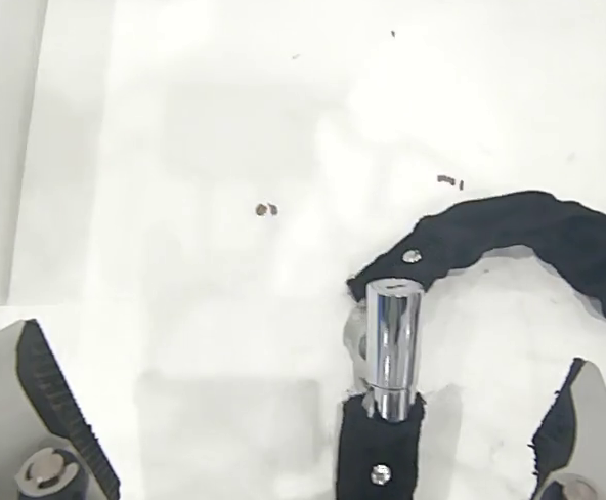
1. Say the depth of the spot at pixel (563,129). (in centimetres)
~22.8 cm
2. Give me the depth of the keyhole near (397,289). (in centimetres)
~16.0 cm
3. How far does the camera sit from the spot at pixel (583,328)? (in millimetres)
~197 mm
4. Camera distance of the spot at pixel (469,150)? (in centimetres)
~22.5 cm
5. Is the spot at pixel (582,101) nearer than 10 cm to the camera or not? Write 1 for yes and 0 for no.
0
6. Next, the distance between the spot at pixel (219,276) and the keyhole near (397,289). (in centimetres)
~8.1 cm
